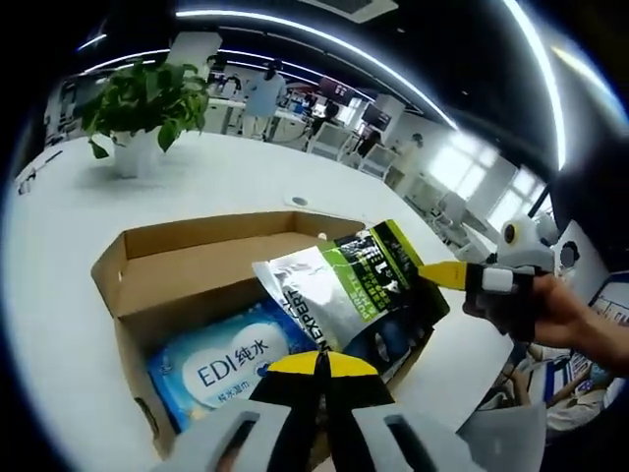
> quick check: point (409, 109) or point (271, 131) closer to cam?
point (271, 131)
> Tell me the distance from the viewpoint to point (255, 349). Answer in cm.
17.4 cm
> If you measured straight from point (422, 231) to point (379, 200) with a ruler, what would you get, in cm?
22.0 cm
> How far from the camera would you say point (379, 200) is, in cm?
82.2 cm
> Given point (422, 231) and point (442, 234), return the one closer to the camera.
point (422, 231)
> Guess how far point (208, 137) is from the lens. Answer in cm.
67.6 cm
